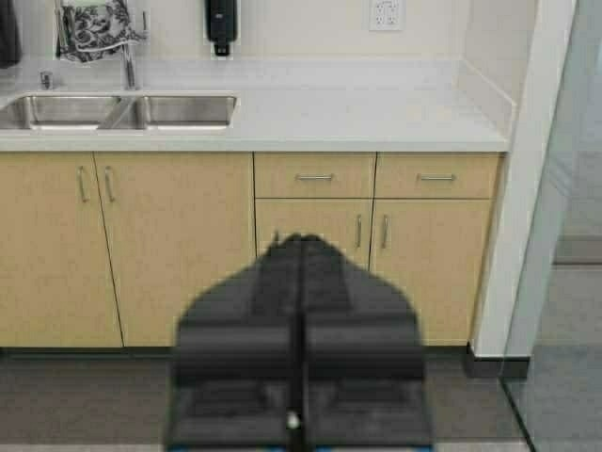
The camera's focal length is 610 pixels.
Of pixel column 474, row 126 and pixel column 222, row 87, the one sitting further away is pixel column 222, row 87.
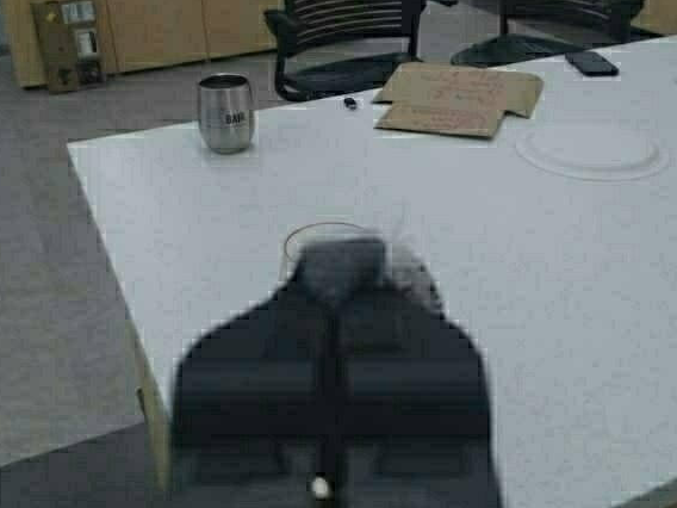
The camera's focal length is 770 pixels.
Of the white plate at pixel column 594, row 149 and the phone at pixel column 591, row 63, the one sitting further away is the phone.
